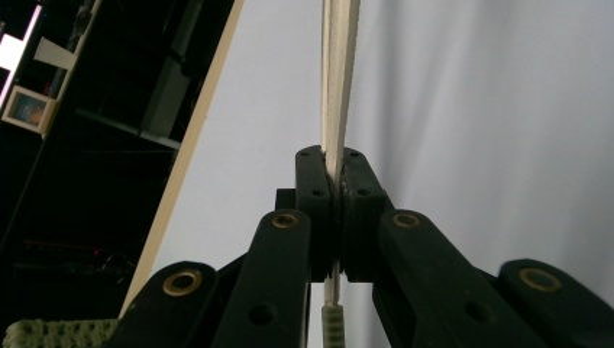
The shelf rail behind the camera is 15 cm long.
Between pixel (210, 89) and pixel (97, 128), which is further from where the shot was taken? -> pixel (97, 128)
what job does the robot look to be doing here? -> It seems to be gripping and handling a pale, wood-like object.
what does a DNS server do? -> It translates domain names into IP addresses.
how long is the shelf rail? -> The shelf rail is 15 cm long.
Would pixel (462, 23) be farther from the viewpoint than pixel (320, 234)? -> yes
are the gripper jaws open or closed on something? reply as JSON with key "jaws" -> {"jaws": "closed on something"}
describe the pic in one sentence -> A black two-jaw gripper is in front of a pale surface with a tan edge, holding a thin pale wood-like item, with a dark cluttered area on the left.
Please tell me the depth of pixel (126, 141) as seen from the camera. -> 150.4 cm
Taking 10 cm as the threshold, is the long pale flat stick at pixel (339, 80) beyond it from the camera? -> no
